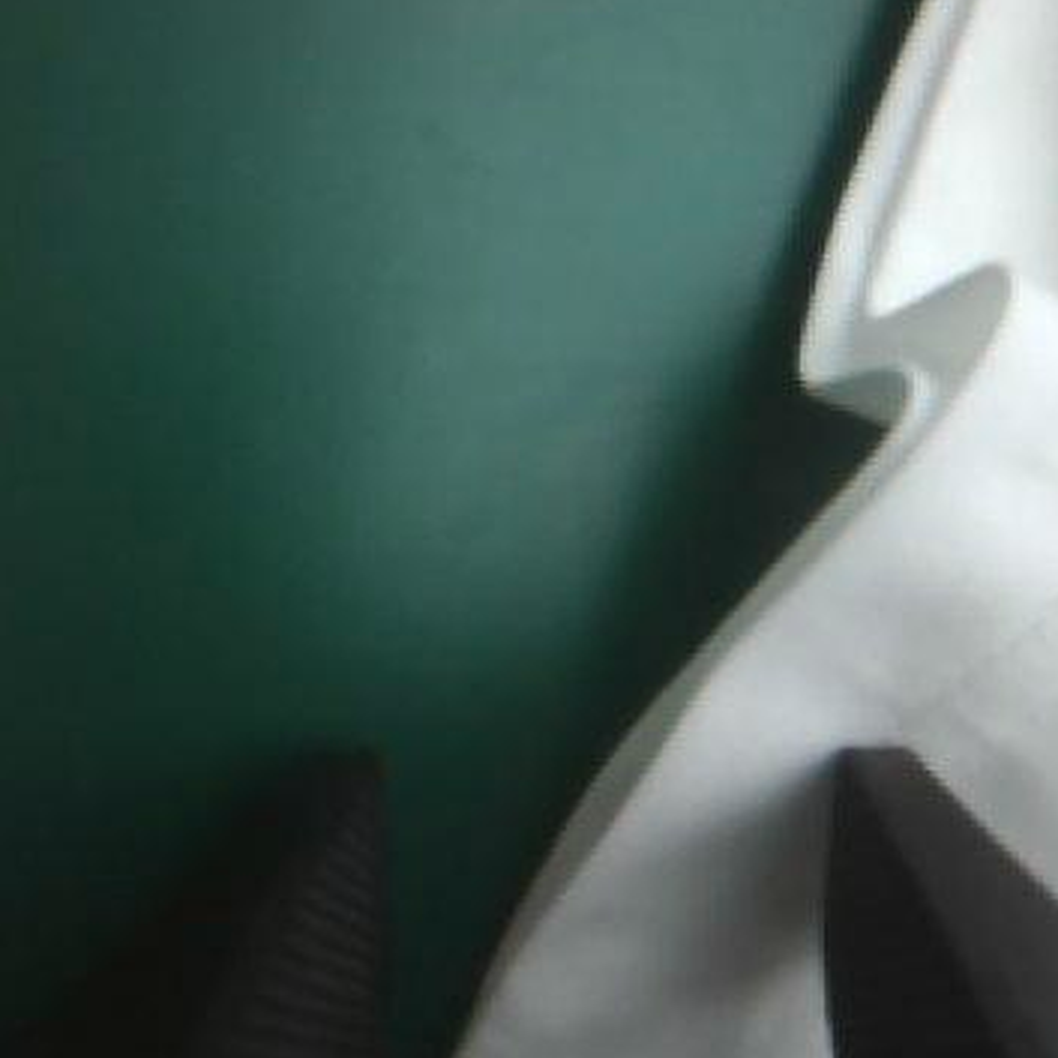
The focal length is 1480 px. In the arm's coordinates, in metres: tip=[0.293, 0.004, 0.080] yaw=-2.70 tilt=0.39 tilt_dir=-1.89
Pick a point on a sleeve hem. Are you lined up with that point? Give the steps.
Sleeve hem: pixel (672, 1023)
Spot straight below the gripper: (622, 854)
Error right in the picture ≈ 0.004 m
Error up in the picture ≈ -0.014 m
Picture right, in the arm's axes = (cos(yaw), sin(yaw)) = (cos(-2.70), sin(-2.70)) = (-0.904, -0.427)
Picture up, in the arm's axes = (-sin(yaw), cos(yaw)) = (0.427, -0.904)
Move = error right × picture right + error up × picture up = 0.004 × (-0.904, -0.427) + (-0.014) × (0.427, -0.904) = (-0.010, 0.011) m
New position = tip + move = (0.293, 0.004) + (-0.010, 0.011) = (0.283, 0.015) m
Length of the move = √((-0.010)² + 0.011²) = 0.015 m
Lined up (within 0.02 m)? 0.015 < 0.02, so yes
